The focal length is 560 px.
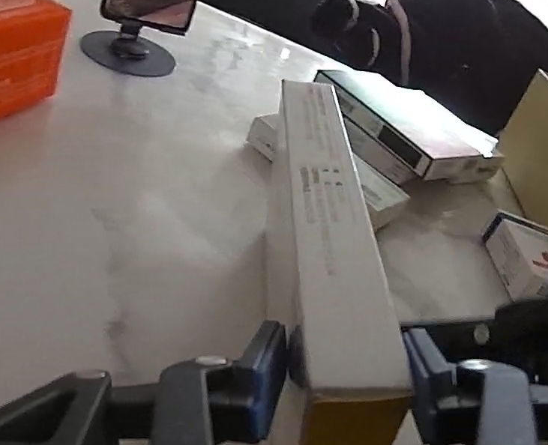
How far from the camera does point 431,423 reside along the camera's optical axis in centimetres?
10.0

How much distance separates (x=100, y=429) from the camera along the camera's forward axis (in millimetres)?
87

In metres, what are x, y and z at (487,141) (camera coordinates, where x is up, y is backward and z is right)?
(0.099, -0.642, 0.259)

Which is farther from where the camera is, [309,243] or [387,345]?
[309,243]

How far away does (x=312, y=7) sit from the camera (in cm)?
122.6

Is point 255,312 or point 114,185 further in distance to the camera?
point 114,185

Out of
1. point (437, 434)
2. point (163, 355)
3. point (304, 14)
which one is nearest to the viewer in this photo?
point (437, 434)

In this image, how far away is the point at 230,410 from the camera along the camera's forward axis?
0.101 metres

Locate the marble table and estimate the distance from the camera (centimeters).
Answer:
(4,225), 24.8 centimeters

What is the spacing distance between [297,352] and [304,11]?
1.210 m

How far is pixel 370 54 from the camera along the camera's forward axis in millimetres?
1031

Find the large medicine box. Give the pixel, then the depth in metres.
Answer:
(330,263), 0.152 metres

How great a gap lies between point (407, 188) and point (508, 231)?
0.306 ft

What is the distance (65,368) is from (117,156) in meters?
0.159

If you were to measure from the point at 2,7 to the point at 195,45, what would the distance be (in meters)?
0.274

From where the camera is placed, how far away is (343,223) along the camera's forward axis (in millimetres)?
166

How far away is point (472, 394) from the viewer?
0.099m

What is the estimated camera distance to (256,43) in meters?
0.600

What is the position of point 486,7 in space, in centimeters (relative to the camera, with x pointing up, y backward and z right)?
(47.0, -108.9, 45.4)
